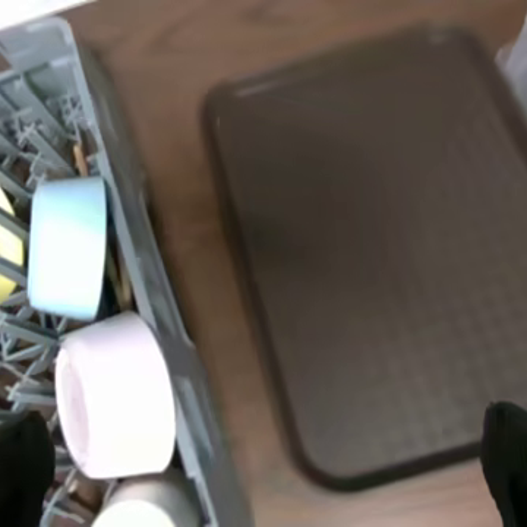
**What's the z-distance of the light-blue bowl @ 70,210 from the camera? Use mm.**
roughly 341 millimetres

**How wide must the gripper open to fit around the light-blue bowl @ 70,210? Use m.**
roughly 0.05 metres

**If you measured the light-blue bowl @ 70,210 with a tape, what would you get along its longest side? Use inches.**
roughly 4 inches

